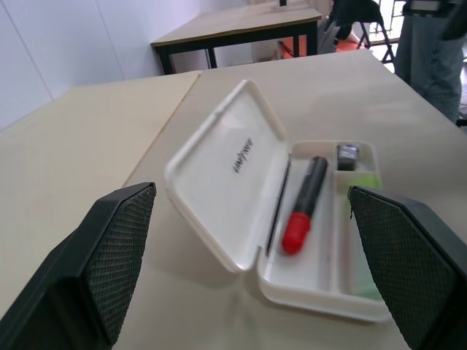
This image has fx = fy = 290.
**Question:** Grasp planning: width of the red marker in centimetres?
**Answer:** 1.5 centimeters

